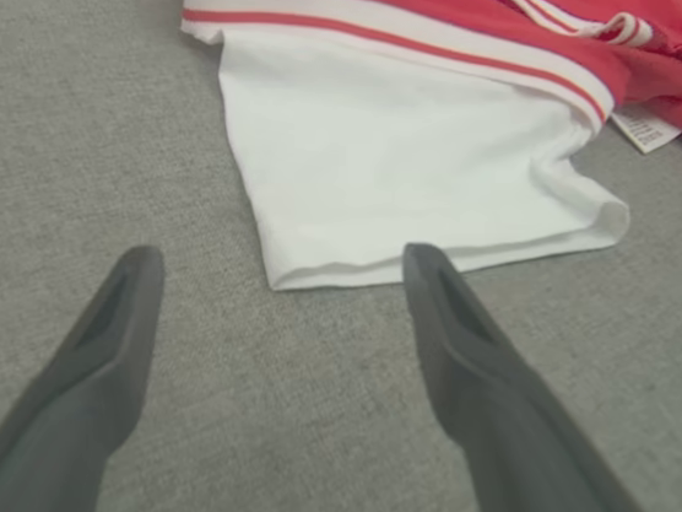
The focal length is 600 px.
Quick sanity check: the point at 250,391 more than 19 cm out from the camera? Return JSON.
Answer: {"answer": false}
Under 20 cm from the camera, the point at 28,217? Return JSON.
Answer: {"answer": true}
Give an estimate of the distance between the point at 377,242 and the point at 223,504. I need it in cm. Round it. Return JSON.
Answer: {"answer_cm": 8}
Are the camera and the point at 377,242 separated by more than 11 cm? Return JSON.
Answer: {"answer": true}
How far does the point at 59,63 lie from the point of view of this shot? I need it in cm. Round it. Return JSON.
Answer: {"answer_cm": 17}
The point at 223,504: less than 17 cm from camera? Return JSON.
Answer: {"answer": true}
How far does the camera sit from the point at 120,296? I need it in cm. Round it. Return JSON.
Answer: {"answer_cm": 9}
